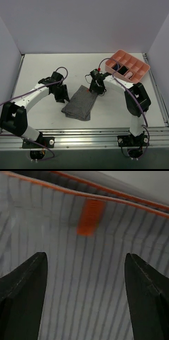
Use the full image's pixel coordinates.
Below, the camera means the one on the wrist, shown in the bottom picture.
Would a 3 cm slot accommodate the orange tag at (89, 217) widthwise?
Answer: Yes
